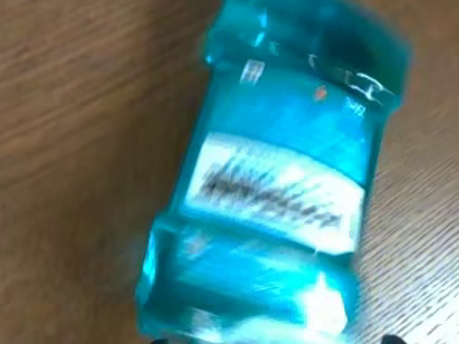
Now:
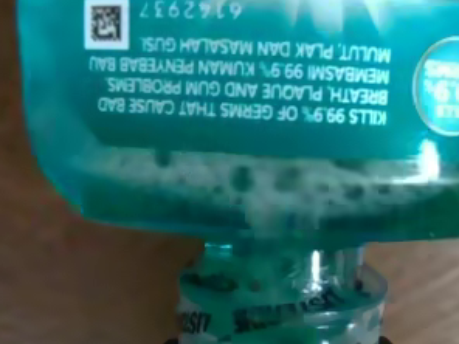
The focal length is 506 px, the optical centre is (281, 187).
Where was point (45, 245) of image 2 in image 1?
[46, 337]
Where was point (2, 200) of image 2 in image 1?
[22, 314]
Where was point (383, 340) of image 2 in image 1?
on the gripper
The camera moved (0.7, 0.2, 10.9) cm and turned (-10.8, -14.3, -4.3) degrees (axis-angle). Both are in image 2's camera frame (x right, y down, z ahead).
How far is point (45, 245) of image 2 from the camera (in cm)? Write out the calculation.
Match in image 1: (46, 337)
Lens distortion: small
With the camera's turn undone = (46, 337) rotated by (10.8, 14.3, 4.3) degrees = (185, 218)
Disparity in x = 185 - 45 = 140 px
Pixels from centre = 185 - 281 = -96 px
Depth = (focal length * move right - pixels from centre * move ahead) / disparity = (506 * 0.7 - (-96) * 10.9) / 140 = (354.2 - (-1046.4)) / 140 = 1400.6 / 140 = 10.0 cm
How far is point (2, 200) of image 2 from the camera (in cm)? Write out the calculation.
Match in image 1: (22, 314)
Lens distortion: small
With the camera's turn undone = (22, 314) rotated by (10.8, 14.3, 4.3) degrees = (166, 196)
Disparity in x = 166 - 2 = 164 px
Pixels from centre = 166 - 281 = -115 px
Depth = (focal length * move right - pixels from centre * move ahead) / disparity = (506 * 0.7 - (-115) * 10.9) / 164 = (354.2 - (-1253.5)) / 164 = 1607.7 / 164 = 9.8 cm
